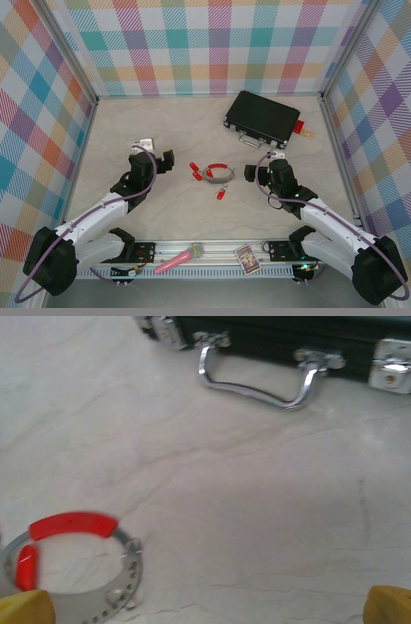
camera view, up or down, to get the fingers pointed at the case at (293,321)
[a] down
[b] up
b
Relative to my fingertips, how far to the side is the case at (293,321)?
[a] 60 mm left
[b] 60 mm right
b
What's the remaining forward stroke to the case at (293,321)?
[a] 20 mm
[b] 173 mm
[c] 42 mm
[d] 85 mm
b
